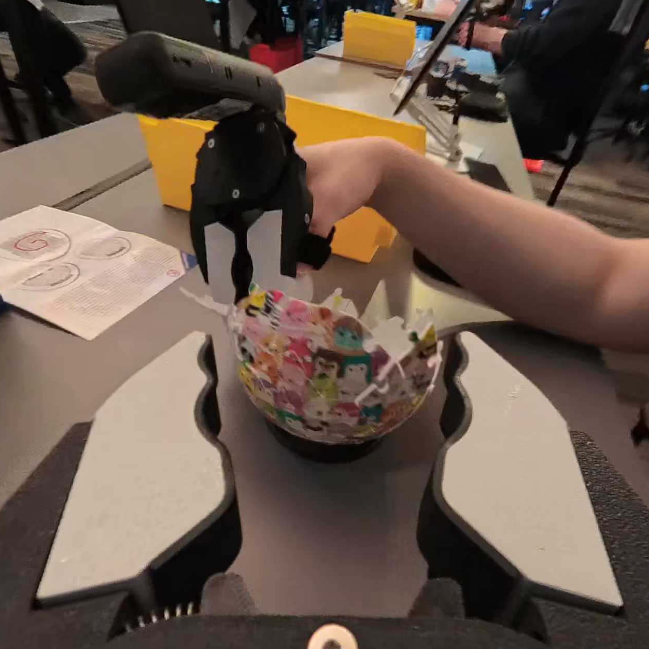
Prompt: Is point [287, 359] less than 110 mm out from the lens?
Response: No.

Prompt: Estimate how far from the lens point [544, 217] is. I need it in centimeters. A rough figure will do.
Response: Somewhere near 36 cm.

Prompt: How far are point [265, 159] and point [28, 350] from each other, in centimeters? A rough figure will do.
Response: That's roughly 22 cm.

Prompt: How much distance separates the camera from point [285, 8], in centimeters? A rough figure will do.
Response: Approximately 486 cm.

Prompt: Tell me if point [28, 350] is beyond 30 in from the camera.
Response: No.

